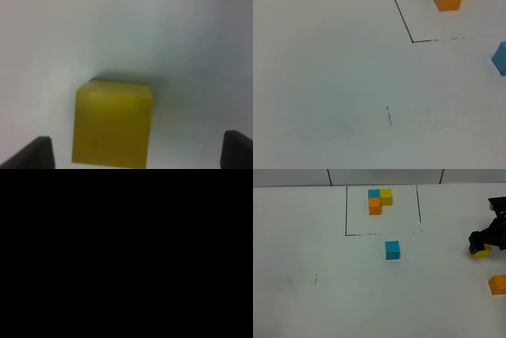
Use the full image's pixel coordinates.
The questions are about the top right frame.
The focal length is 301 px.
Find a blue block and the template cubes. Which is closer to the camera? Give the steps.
Blue block: at (505, 58), depth ≈ 48.0 cm
Template cubes: at (448, 0), depth ≈ 57.4 cm
Depths: 48.0 < 57.4
Closer to the camera: blue block
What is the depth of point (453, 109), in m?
0.450
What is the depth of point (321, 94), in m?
0.457
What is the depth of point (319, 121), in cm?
42.8
